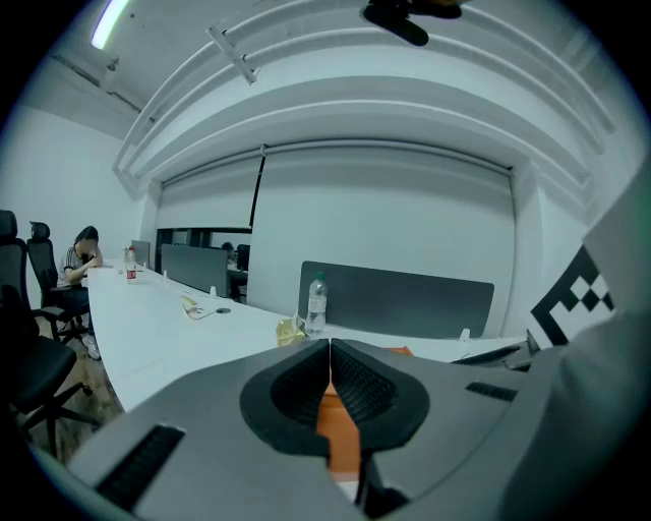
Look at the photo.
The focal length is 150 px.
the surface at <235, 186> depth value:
105.0 cm.
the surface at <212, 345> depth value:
36.7 cm.
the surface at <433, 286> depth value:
52.3 cm.
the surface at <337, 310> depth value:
60.9 cm.
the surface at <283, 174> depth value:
94.8 cm.
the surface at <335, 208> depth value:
87.3 cm.
